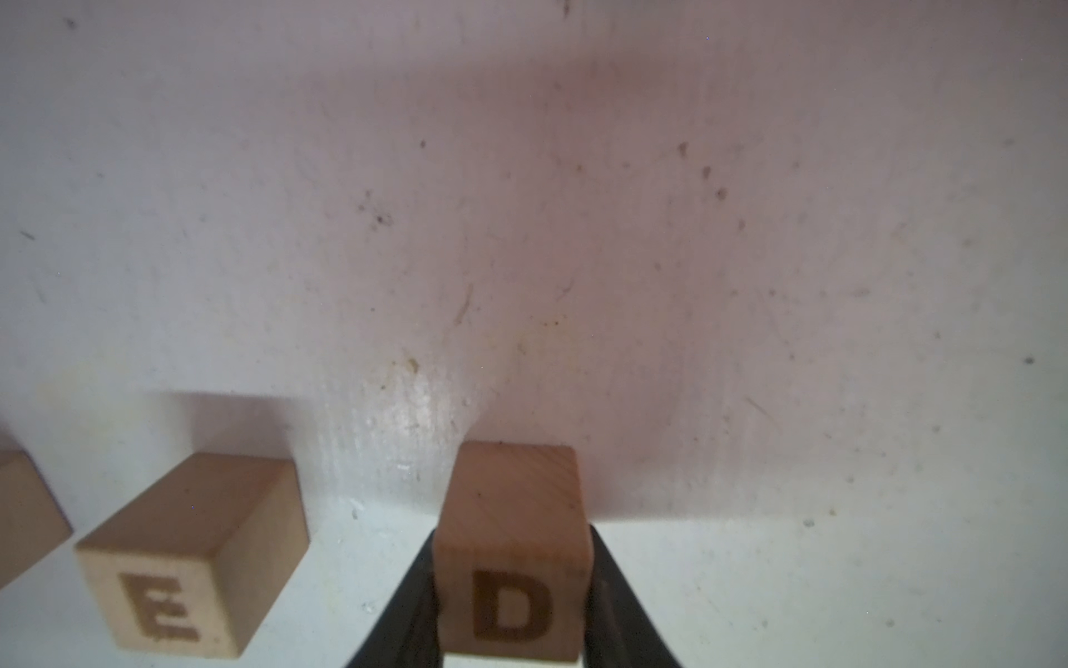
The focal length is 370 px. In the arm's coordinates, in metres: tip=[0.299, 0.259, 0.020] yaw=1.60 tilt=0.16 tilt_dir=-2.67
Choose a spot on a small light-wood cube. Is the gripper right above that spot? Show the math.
Small light-wood cube: pixel (191, 560)
Spot straight below the gripper: (520, 546)
Offset right in the picture ≈ -0.067 m
Offset up in the picture ≈ 0.012 m (measured parallel to the ground, though from here the point appears below the landing spot)
Picture right, in the arm's axes = (cos(yaw), sin(yaw)) = (cos(1.60), sin(1.60)) = (-0.029, 1.000)
Picture up, in the arm's axes = (-sin(yaw), cos(yaw)) = (-1.000, -0.029)
Move = offset right × picture right + offset up × picture up = -0.067 × (-0.029, 1.000) + 0.012 × (-1.000, -0.029) = (-0.010, -0.067) m
Target = tip + move = (0.299, 0.259) + (-0.010, -0.067) = (0.289, 0.192) m
Length of the move = √((-0.010)² + (-0.067)²) = 0.068 m
Lined up (within 0.02 m)? 0.068 ≥ 0.02, so no
